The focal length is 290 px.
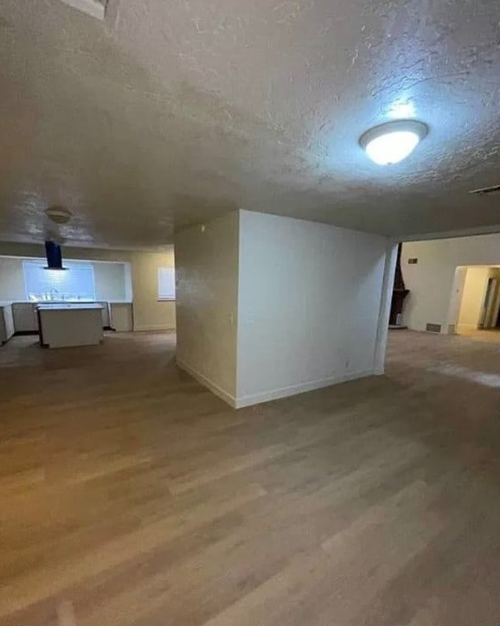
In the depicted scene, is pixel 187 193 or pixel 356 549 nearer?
pixel 356 549

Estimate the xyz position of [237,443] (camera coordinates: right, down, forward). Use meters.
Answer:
(-0.12, 1.26, 2.76)

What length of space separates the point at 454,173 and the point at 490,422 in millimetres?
2901

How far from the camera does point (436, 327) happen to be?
9388mm

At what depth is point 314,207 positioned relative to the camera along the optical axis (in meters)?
3.07

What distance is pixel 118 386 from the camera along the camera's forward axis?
414cm

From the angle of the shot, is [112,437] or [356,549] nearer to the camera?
[356,549]

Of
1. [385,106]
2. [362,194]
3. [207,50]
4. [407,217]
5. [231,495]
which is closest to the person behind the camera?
[207,50]

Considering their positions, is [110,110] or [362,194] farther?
[362,194]

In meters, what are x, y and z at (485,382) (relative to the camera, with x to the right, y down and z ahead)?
(3.80, 1.13, 4.71)

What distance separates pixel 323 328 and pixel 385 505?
245cm

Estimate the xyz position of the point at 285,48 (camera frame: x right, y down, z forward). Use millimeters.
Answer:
(119, -904, 1026)

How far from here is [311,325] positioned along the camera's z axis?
407 cm

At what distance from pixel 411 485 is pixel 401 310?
9114 mm

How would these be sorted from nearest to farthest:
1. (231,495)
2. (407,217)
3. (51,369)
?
(231,495) < (407,217) < (51,369)

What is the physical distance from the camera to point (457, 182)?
224 cm

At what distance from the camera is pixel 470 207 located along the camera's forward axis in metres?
2.90

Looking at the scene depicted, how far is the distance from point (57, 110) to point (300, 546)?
8.74ft

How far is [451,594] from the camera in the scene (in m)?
1.45

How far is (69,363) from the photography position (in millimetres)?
5170

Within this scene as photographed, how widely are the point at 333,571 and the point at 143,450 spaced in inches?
70.1

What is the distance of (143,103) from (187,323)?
12.3ft

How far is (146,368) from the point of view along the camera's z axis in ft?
16.4
